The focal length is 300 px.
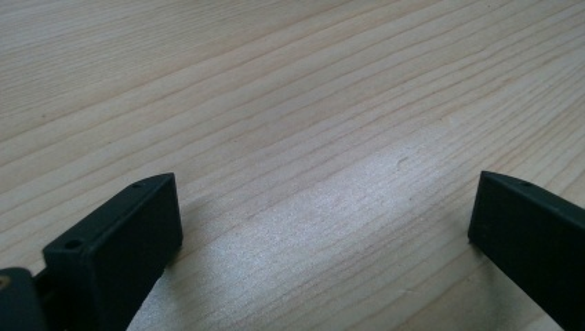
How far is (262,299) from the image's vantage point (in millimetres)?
79

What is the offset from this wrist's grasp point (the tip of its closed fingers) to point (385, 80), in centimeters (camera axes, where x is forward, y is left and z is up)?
(0.1, -2.6, 4.0)

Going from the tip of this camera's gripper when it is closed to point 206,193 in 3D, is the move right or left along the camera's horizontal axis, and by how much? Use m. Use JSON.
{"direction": "left", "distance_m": 0.036}

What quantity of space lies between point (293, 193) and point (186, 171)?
35 millimetres

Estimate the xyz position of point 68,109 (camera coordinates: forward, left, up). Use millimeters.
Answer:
(108, 81, 20)

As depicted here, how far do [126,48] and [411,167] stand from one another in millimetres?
123

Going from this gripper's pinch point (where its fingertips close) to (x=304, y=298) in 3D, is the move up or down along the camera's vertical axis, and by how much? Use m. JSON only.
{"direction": "down", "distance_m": 0.028}

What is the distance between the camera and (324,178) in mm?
95

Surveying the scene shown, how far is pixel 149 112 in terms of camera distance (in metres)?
0.107

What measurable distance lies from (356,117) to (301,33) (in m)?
0.051

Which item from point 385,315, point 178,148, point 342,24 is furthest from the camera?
point 342,24

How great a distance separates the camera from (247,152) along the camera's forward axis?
10.0cm

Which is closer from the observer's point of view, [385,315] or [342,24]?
[385,315]

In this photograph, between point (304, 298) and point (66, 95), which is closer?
point (304, 298)

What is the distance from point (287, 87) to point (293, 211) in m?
0.049

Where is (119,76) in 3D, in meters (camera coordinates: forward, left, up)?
(0.117, 0.068, 0.035)

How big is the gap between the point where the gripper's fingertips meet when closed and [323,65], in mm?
48

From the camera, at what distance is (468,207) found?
0.091 metres

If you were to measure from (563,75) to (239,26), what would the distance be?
133 millimetres

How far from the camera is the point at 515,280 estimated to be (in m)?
0.068

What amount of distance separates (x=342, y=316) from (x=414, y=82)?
87mm

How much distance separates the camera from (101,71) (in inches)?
4.68

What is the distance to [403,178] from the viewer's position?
95 mm

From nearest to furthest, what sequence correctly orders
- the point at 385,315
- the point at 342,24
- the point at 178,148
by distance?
the point at 385,315, the point at 178,148, the point at 342,24

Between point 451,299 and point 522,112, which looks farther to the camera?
point 522,112

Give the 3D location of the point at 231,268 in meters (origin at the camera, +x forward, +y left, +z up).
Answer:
(0.083, 0.017, -0.028)

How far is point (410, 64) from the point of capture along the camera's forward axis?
0.118m
